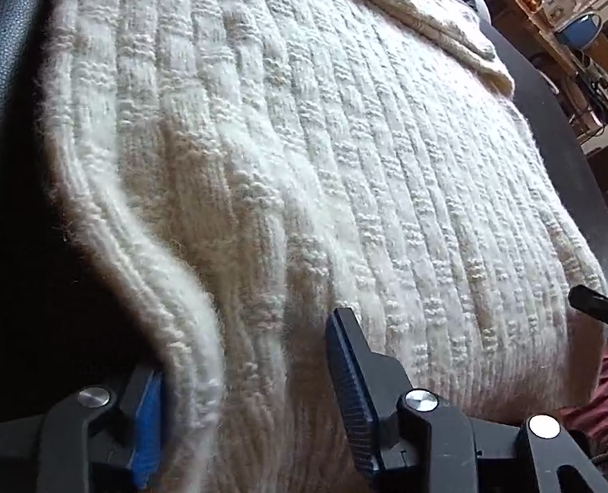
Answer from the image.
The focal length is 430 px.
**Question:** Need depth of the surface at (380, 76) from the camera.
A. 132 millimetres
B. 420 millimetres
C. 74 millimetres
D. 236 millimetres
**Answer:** D

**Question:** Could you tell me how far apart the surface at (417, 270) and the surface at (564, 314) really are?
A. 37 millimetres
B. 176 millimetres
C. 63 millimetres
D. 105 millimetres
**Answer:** B

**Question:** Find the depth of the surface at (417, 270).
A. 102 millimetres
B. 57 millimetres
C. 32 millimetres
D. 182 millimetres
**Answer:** D

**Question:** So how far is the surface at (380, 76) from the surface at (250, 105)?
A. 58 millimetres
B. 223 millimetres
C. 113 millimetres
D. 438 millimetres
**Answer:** C

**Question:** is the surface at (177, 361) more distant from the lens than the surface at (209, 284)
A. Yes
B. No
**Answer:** B

